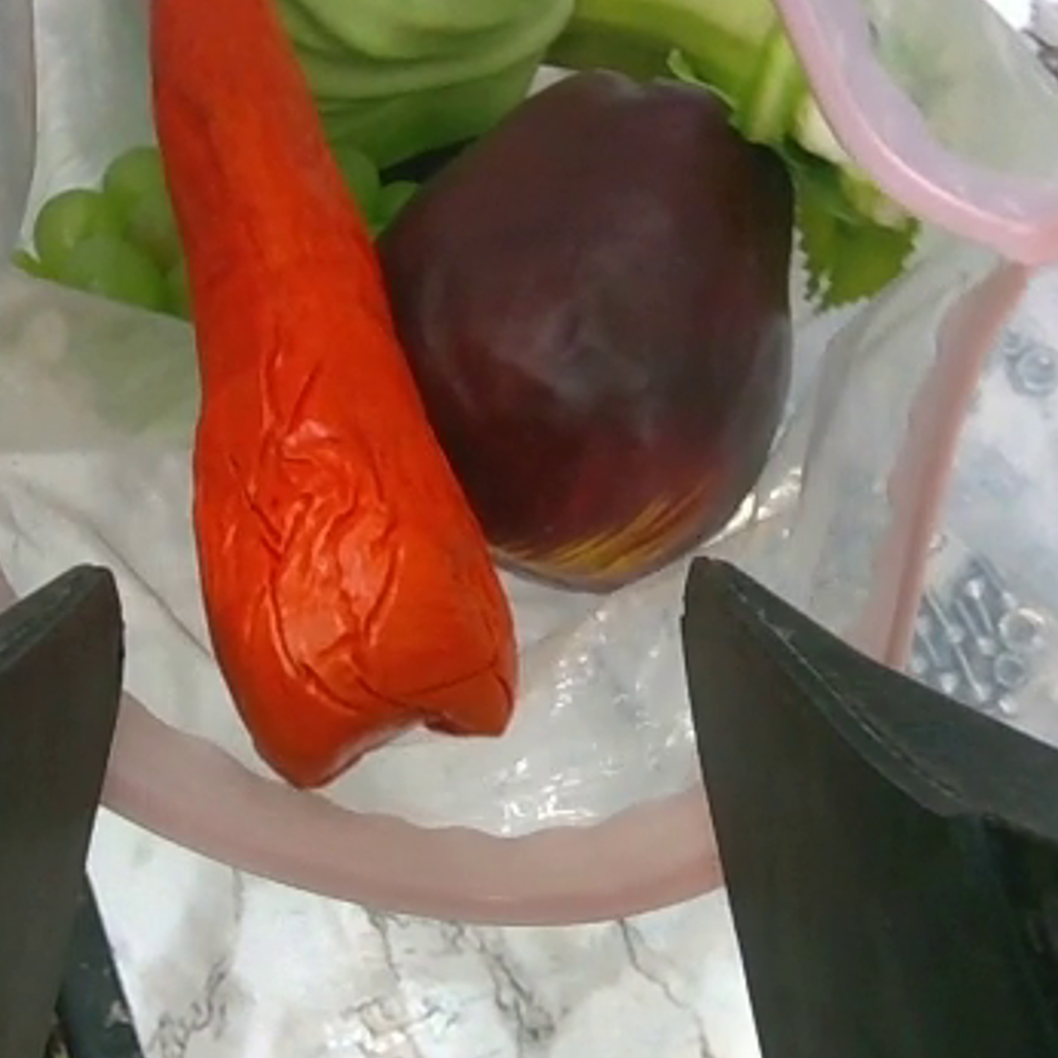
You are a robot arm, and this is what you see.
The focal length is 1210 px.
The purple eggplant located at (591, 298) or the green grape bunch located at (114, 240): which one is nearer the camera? purple eggplant
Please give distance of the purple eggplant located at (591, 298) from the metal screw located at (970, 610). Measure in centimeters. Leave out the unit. 23.8
